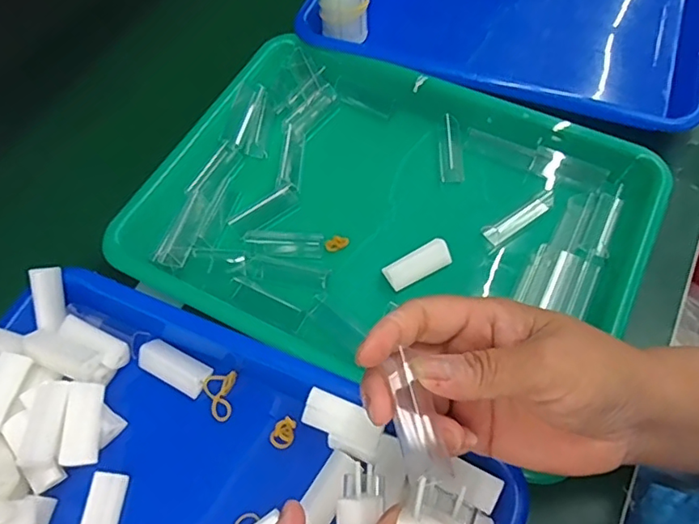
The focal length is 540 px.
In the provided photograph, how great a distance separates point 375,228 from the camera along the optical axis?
15.65 inches

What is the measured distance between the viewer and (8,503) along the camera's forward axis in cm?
27.7

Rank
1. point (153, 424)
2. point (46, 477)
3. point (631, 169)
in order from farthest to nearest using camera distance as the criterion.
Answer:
point (631, 169), point (153, 424), point (46, 477)

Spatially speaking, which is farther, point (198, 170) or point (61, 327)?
point (198, 170)

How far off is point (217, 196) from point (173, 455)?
187mm

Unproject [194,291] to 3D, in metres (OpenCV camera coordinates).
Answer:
(-0.102, 0.019, 0.358)

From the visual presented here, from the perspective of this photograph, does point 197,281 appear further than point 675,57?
No

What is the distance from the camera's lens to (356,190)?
413 mm

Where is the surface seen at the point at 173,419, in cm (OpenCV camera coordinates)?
(-10.9, 9.8, 33.7)

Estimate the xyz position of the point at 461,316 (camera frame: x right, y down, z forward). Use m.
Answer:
(0.050, 0.024, 0.242)

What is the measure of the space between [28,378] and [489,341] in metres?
0.275

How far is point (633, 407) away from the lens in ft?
0.746

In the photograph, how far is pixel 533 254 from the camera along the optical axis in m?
0.384

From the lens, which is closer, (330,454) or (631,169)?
(330,454)

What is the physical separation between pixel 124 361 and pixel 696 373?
0.317 meters

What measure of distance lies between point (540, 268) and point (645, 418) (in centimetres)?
16.1

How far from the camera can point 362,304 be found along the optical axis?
362mm

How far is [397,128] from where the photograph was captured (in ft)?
1.434

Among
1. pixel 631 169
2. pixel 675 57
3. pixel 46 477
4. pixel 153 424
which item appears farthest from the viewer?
pixel 675 57

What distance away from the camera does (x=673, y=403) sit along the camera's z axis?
23.4cm

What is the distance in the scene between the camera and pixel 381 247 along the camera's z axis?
391 millimetres

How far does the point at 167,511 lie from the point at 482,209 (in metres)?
0.288

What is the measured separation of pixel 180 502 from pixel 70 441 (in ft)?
0.234
